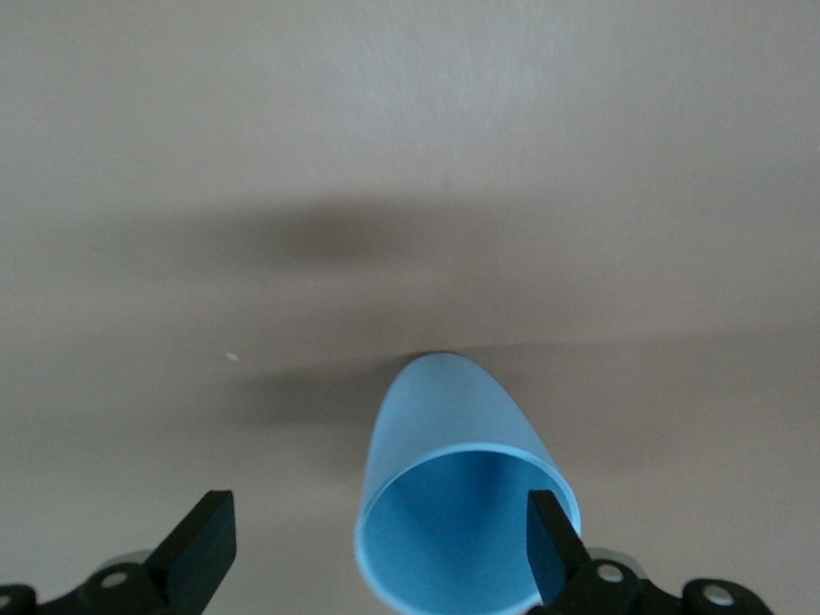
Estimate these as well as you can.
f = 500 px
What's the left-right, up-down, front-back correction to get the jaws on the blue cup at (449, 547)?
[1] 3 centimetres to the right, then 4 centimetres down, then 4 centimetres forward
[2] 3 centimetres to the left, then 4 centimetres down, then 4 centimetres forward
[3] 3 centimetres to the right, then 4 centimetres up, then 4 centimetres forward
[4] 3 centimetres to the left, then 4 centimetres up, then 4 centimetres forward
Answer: [1] 3 centimetres to the right, then 4 centimetres down, then 4 centimetres forward
